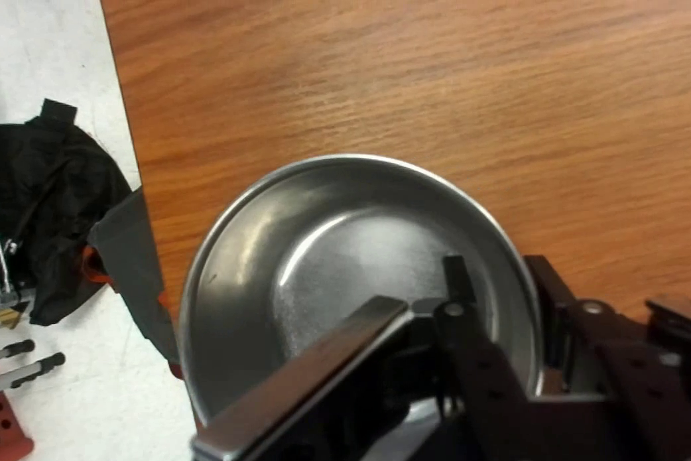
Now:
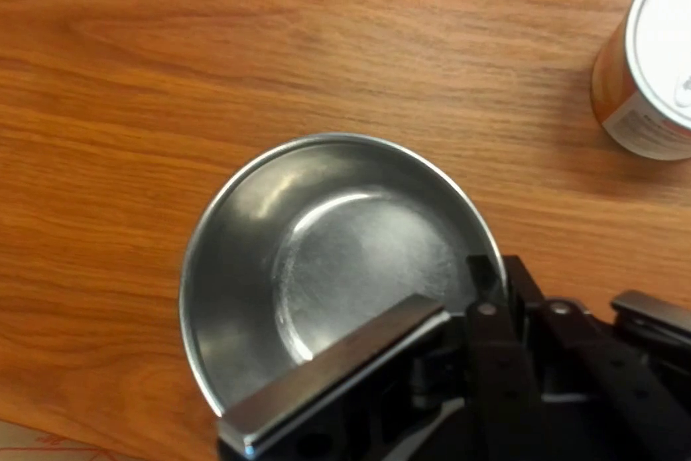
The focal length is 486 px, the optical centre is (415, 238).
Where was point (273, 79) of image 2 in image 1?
[550, 47]
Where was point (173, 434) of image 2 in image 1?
out of view
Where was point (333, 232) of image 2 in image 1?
moved
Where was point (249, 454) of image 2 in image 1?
on the gripper
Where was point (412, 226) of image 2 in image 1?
moved
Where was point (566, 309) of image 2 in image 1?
on the gripper
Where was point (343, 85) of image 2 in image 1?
[644, 16]
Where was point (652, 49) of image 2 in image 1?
out of view
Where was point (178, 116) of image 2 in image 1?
[444, 140]
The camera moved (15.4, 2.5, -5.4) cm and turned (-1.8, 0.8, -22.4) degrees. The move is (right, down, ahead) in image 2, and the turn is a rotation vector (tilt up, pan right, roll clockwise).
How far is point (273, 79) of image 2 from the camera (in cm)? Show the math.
Same point in image 1: (550, 47)
Lens distortion: small
Without the rotation = (550, 47) rotated by (1.8, -0.8, 22.4) degrees = (610, 96)
Parallax in x = 610 - 273 = 337 px
Pixels from centre = 610 - 415 = 195 px
Depth = (focal length * move right - pixels from centre * move ahead) / parallax = (486 * 15.4 - 195 * (-5.4)) / 337 = (7484.4 - (-1053)) / 337 = 8537.4 / 337 = 25.3 cm
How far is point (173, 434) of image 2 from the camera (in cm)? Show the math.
Same point in image 1: out of view, so can't triangulate
Estimated depth ≈ 26.4 cm
